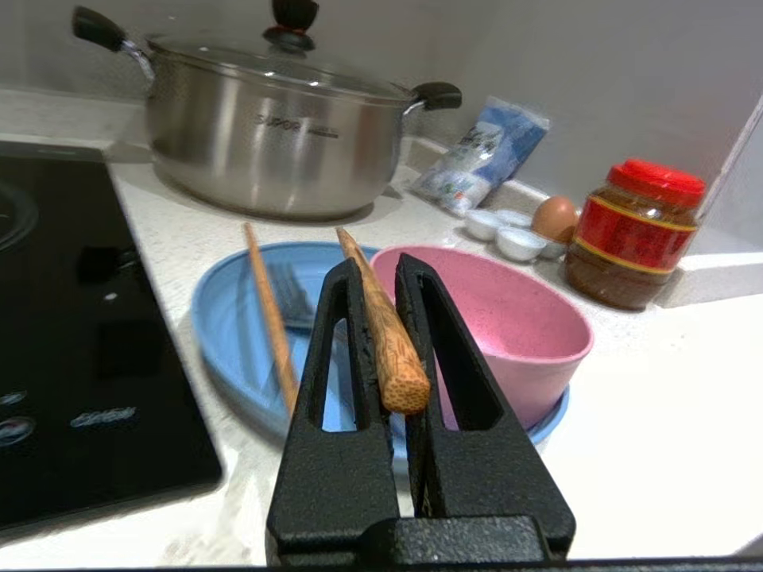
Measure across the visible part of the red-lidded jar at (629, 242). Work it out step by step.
True size ≈ 12.1 cm
Opposite edges: (604, 304), (661, 166)
Apparent size = √((661 - 604)² + (304 - 166)²) = 149 px
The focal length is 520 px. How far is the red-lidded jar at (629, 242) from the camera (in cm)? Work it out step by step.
Distance from the camera = focal length × true size / apparent size = 520 × 12.1 / 149 = 42.2 cm
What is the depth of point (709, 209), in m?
0.46
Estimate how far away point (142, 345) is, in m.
0.25
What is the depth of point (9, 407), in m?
0.20
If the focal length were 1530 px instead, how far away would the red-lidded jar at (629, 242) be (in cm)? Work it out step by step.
Distance from the camera = focal length × true size / apparent size = 1530 × 12.1 / 149 = 124.2 cm
